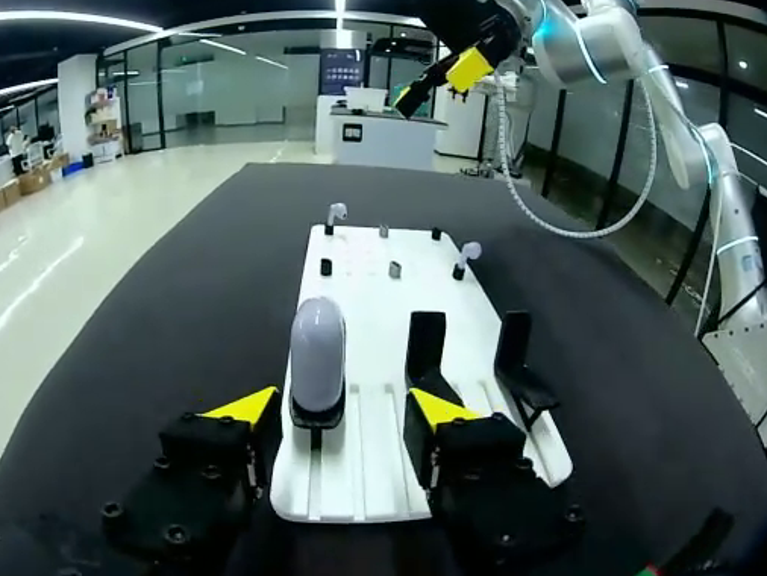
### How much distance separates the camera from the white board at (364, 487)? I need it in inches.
Roughly 4.7 inches from the viewpoint.

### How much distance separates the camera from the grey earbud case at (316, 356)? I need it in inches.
Roughly 5.0 inches from the viewpoint.

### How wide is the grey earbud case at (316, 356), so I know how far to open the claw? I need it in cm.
Close to 2.2 centimeters.

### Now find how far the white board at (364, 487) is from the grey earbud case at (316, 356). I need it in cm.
Around 6.5 centimeters.

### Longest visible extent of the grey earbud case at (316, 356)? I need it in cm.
Estimated 5.0 centimeters.

